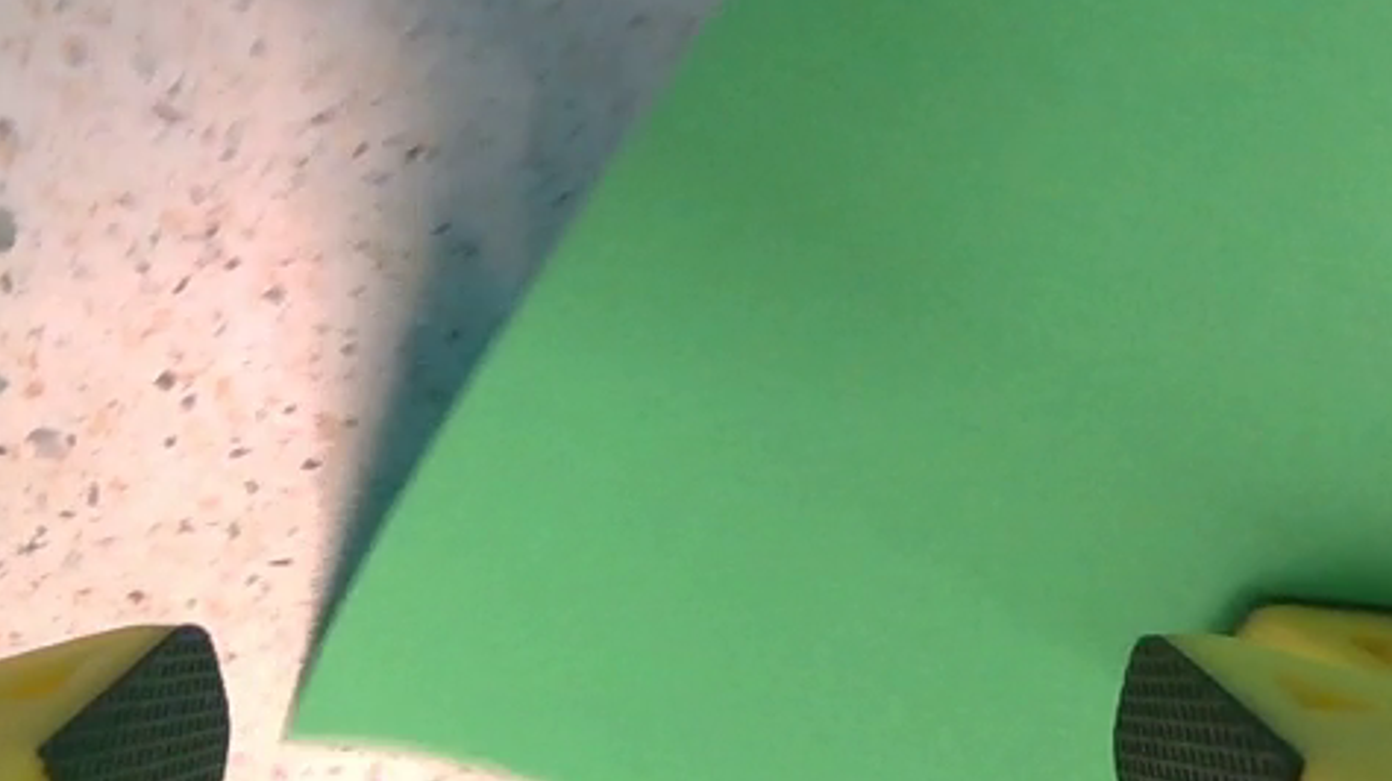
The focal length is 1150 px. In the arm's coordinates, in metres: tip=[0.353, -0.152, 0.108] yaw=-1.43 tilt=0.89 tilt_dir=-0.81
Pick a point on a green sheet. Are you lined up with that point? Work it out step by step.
Green sheet: at (1085, 262)
Spot straight below the gripper: (190, 506)
Error right in the image ≈ 0.069 m
Error up in the image ≈ 0.035 m
Image right, in the arm's axes = (cos(yaw), sin(yaw)) = (cos(-1.43), sin(-1.43)) = (0.140, -0.990)
Image up, in the arm's axes = (-sin(yaw), cos(yaw)) = (0.990, 0.140)
Move = error right · image right + error up · image up = 0.069 · (0.140, -0.990) + 0.035 · (0.990, 0.140) = (0.044, -0.063) m
Goal = tip + move = (0.353, -0.152) + (0.044, -0.063) = (0.397, -0.215) m
Distance to move = √(0.044² + (-0.063)²) = 0.077 m
Lined up (within 0.02 m)? 0.077 ≥ 0.02, so no
